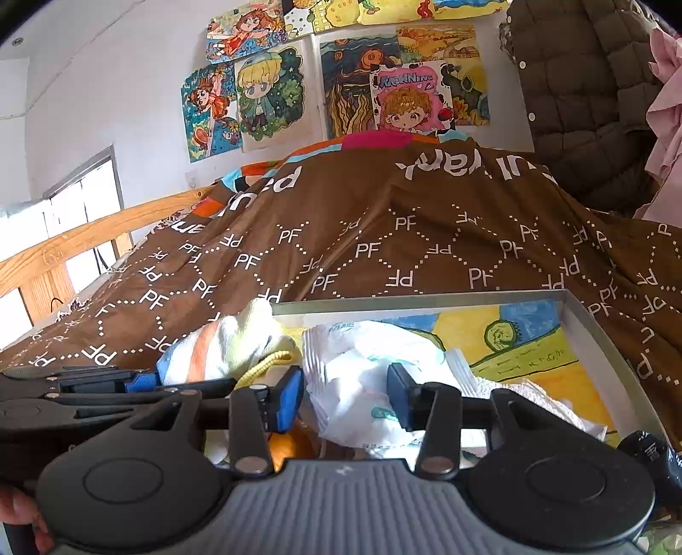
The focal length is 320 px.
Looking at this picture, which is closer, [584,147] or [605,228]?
[605,228]

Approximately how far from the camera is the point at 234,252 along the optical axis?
459 mm

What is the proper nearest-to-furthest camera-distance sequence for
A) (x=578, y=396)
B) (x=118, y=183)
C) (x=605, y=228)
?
(x=578, y=396)
(x=605, y=228)
(x=118, y=183)

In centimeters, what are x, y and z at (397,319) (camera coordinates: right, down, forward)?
(5.6, 2.4, 33.3)

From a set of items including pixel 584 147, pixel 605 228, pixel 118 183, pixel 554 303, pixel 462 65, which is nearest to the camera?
pixel 554 303

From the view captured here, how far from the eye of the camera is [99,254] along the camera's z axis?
141.9 cm

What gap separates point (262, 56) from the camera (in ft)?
2.760

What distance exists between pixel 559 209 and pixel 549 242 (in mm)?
63

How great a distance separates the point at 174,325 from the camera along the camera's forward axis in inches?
13.65

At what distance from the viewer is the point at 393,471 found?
0.182 feet

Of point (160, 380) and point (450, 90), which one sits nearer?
point (160, 380)

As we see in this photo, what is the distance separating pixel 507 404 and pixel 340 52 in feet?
3.606

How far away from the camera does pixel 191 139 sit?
3.322ft

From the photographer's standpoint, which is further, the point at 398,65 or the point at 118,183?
the point at 118,183

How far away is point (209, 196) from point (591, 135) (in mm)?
943

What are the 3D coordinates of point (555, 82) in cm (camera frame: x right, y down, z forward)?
(46.0, -46.7, 45.2)

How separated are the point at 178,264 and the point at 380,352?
1.365 feet

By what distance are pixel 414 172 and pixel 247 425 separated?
51.2 centimetres

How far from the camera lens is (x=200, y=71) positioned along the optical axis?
2.908ft

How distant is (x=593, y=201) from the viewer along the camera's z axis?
1.510 ft

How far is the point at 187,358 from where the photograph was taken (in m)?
0.168

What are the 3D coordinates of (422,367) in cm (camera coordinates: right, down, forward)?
(3.6, 3.3, 14.1)

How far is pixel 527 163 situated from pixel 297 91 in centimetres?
79.4
